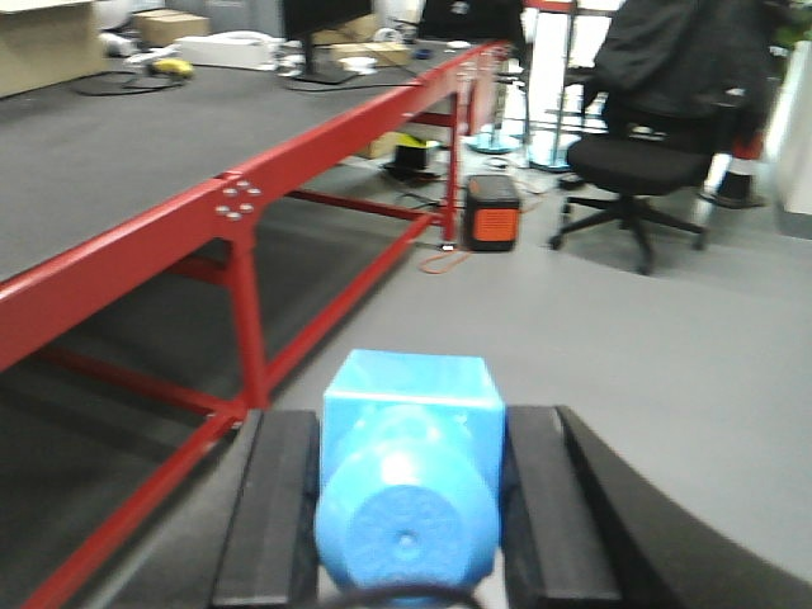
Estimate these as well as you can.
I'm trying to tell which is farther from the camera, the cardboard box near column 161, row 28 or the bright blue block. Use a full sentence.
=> Seen from the camera, of the cardboard box near column 161, row 28 and the bright blue block the further one is the cardboard box.
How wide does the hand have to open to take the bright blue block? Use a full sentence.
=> To grasp the bright blue block, the gripper must open about 1 inch.
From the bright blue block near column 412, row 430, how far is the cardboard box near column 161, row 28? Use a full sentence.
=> The straight-line distance between the bright blue block near column 412, row 430 and the cardboard box near column 161, row 28 is 101 inches.
